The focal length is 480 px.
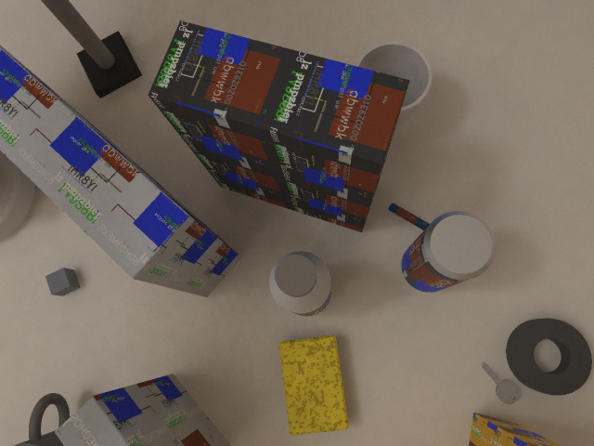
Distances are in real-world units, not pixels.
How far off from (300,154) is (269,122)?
0.04 meters

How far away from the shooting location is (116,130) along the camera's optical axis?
553mm

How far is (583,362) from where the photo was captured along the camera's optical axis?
1.460 ft

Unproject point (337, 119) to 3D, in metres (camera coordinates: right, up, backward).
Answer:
(0.025, 0.066, -0.303)

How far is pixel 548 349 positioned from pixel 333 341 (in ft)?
0.68

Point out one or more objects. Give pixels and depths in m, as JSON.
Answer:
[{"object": "block", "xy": [62, 282], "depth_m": 0.496}, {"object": "bottle", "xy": [300, 282], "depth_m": 0.342}, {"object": "box", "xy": [69, 157], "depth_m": 0.337}]

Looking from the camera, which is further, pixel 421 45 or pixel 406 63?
pixel 421 45

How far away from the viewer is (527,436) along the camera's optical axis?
1.240 feet

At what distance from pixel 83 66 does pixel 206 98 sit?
0.33 metres

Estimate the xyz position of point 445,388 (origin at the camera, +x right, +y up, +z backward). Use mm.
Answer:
(143, -160, -466)

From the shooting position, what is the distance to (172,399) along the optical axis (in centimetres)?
43.4

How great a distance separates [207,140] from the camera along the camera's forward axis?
374 millimetres

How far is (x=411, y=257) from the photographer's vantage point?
0.43m

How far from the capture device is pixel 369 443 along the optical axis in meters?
0.46

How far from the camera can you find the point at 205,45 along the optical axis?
0.32 meters

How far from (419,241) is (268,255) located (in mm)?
174
